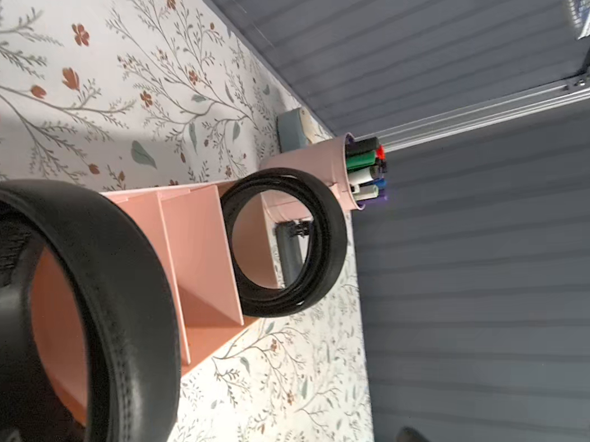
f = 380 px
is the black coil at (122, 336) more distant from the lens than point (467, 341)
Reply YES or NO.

NO.

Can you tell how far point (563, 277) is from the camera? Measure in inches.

31.8in.

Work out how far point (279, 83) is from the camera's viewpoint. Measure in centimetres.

62.7cm.

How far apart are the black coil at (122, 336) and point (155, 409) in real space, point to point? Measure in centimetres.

2.8cm.

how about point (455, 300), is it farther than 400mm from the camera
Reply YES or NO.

YES.

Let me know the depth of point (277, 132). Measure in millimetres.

591mm.

